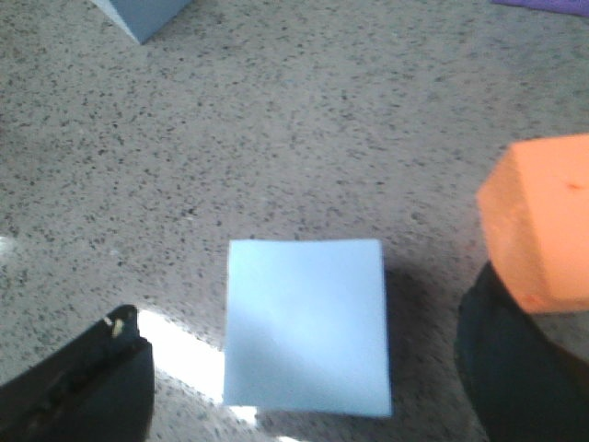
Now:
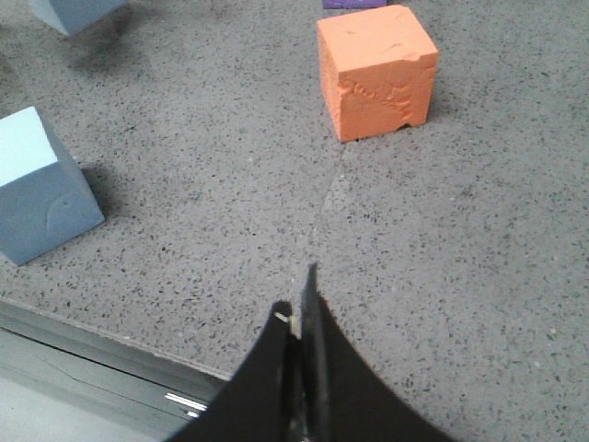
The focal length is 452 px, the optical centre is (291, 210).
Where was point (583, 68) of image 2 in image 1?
out of view
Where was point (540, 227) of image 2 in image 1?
out of view
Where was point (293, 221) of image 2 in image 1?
out of view
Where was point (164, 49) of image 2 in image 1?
[237, 53]
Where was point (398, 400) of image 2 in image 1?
on the gripper
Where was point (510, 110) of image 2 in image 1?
out of view
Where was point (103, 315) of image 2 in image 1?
out of view
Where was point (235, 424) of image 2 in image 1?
on the gripper
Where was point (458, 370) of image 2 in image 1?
out of view
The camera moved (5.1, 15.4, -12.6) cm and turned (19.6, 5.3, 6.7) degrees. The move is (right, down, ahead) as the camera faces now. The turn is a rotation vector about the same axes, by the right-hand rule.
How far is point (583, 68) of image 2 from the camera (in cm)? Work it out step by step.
In image 1: out of view, so can't triangulate
Depth: about 34.0 cm
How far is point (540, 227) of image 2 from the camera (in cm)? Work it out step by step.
In image 1: out of view, so can't triangulate
Depth: about 26.3 cm
